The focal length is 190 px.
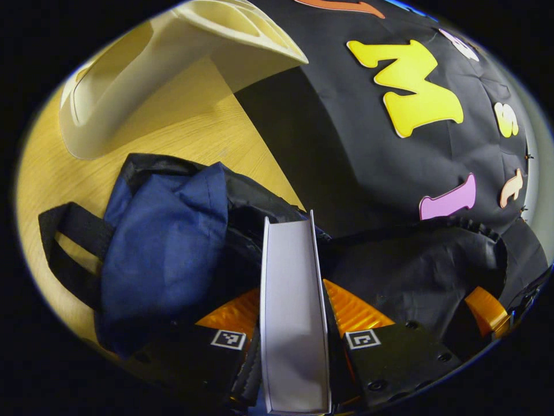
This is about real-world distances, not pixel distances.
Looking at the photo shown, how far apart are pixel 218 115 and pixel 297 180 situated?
0.30 m

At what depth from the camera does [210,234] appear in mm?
136

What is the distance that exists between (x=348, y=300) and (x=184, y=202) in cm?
13.5

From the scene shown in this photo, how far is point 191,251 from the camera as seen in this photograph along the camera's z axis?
0.12 metres

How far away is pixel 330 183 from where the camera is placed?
480mm

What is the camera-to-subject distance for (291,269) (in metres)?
0.12

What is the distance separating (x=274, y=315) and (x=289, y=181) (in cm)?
44.6

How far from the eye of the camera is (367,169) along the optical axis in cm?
43.4

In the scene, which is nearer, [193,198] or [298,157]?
[193,198]

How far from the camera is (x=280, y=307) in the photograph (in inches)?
3.71

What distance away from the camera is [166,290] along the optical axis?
0.09m

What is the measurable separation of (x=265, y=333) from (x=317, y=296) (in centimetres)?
4.1

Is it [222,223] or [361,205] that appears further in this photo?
[361,205]

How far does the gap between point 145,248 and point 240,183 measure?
102 millimetres

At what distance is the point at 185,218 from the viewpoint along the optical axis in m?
0.12

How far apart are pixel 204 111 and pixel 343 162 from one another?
0.35 metres

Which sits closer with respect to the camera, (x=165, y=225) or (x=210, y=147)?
(x=165, y=225)

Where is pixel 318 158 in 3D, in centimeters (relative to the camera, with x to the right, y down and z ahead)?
(10.4, -14.6, 44.7)

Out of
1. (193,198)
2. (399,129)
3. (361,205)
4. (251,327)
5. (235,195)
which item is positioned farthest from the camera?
(361,205)

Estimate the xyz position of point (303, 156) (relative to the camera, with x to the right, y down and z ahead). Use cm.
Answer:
(6.7, -15.1, 45.1)

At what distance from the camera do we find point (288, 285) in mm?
106

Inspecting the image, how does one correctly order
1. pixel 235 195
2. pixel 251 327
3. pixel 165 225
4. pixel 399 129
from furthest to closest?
pixel 399 129
pixel 235 195
pixel 165 225
pixel 251 327

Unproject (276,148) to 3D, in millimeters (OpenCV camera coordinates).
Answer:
(-4, -175, 450)
